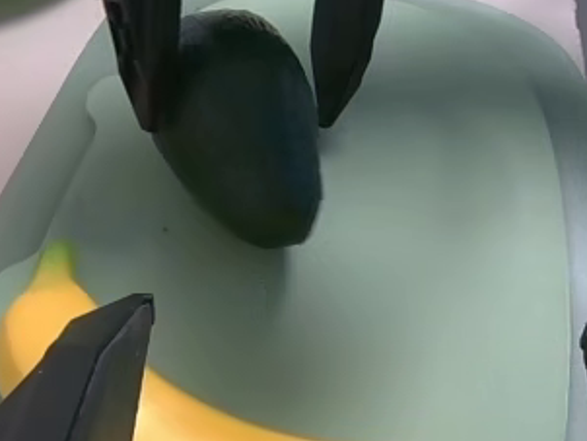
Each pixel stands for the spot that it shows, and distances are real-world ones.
Can you measure the spot at pixel column 175, row 206 to the spot at pixel column 319, row 294? No need to be exact.
about 6 cm
Please estimate how far the spot at pixel column 486, row 191 lies from the spot at pixel column 448, row 292. No need to be exact.
about 5 cm
Measure how far the spot at pixel column 8, row 422 and the spot at pixel column 228, row 251 are from each other. No need to be exact.
about 18 cm
